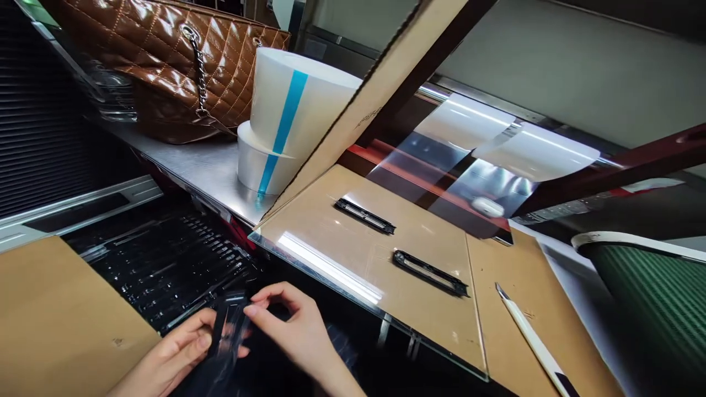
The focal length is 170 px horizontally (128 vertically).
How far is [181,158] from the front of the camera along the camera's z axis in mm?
314

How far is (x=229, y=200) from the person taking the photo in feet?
0.963

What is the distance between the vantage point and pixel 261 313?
182 millimetres

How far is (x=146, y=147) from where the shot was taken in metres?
0.308

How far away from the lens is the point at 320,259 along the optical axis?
1.002m

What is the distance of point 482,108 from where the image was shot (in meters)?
0.282

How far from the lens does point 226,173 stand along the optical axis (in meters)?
0.321

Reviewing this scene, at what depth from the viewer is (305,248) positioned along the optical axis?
101.7cm

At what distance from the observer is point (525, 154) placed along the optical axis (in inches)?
11.56
